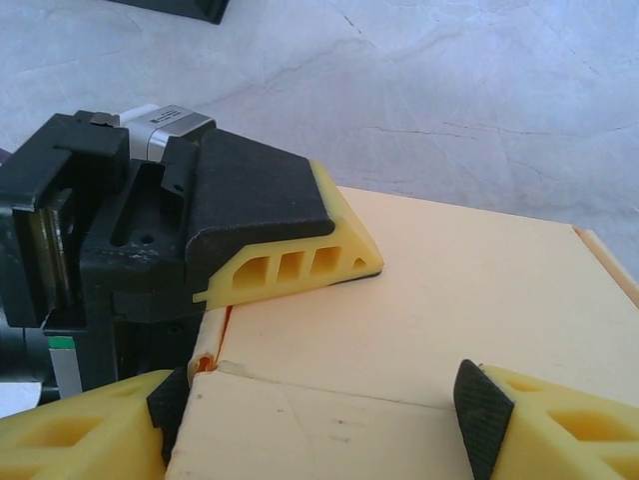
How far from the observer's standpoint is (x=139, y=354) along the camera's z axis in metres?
0.115

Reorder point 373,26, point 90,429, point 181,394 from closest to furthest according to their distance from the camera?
point 90,429 < point 181,394 < point 373,26

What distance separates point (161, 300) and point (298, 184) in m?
0.047

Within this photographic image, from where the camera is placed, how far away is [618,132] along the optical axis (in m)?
0.201

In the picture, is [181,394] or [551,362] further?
[551,362]

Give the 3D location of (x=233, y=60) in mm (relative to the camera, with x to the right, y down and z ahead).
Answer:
(-57, -125, 270)

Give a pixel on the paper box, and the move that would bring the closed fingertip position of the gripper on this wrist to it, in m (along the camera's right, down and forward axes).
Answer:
(469, 290), offset (0.049, -0.019, 0.035)

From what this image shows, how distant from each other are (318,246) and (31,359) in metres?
0.079

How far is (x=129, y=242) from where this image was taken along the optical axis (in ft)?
0.276

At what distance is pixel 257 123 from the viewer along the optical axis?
0.258m

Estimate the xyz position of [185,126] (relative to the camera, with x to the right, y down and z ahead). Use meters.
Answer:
(-0.054, -0.048, 0.164)

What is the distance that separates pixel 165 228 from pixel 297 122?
17.5 cm

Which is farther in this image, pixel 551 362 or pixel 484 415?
pixel 551 362

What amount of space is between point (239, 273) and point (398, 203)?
0.278ft

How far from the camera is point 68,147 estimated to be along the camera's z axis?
8.8 cm

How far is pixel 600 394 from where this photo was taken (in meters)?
0.106

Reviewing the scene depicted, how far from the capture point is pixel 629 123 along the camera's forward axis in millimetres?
201

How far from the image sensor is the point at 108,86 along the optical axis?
0.972 ft
